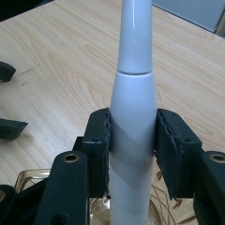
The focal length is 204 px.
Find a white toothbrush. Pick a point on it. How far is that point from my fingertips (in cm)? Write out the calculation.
Where the fingertips would meet: pixel (131, 128), depth ≈ 11.2 cm
White toothbrush: pixel (132, 116), depth ≈ 9.0 cm
Ahead = object depth − fingertip depth = 9.0 − 11.2 = -2.2 cm
Right of the fingertips ≈ -0.1 cm
Down from the fingertips ≈ -0.7 cm
Distance = √(ahead² + right² + down²) = √((-2.2)² + (-0.1)² + (-0.7)²) = 2.3 cm
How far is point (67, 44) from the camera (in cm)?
32.2
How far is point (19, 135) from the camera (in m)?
0.23
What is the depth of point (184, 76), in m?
0.29
